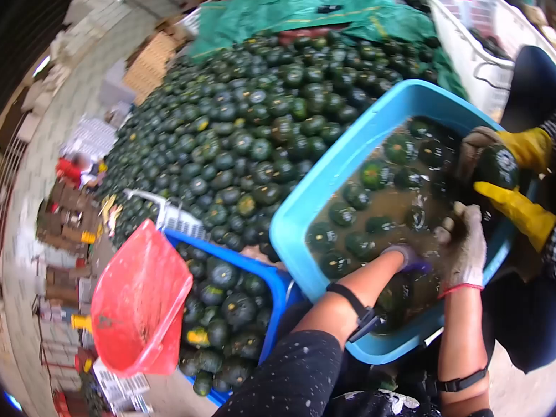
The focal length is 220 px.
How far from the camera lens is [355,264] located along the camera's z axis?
20.89 inches

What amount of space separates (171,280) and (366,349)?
516 millimetres

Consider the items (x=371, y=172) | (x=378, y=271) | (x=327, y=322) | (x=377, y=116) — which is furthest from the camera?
(x=371, y=172)

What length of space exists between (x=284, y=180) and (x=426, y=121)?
21.11 inches

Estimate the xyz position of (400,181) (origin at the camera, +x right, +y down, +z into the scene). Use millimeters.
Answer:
(322, -71, 511)

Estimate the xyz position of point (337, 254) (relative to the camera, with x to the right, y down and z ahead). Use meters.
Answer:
(0.157, 0.123, 0.560)

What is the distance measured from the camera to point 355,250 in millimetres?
526

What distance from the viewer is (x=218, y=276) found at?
0.544m

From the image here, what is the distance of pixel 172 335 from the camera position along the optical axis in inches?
17.01

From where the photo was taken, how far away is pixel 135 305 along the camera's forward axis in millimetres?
673

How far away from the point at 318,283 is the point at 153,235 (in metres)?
0.563

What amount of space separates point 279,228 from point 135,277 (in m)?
0.606

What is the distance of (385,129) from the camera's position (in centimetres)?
52.2

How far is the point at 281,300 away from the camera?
45.4 centimetres

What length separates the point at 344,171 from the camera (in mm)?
574

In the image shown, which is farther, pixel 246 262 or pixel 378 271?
pixel 246 262

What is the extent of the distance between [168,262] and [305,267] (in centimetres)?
38.4

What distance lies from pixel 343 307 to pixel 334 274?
0.852ft

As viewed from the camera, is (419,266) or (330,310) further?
(419,266)

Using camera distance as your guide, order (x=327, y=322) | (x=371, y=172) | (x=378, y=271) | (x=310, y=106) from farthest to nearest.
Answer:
(x=310, y=106)
(x=371, y=172)
(x=378, y=271)
(x=327, y=322)

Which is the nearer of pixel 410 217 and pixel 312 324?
pixel 312 324

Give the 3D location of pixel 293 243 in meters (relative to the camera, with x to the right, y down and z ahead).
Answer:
(0.040, 0.092, 0.581)

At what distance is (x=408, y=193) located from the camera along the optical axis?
49.8 centimetres
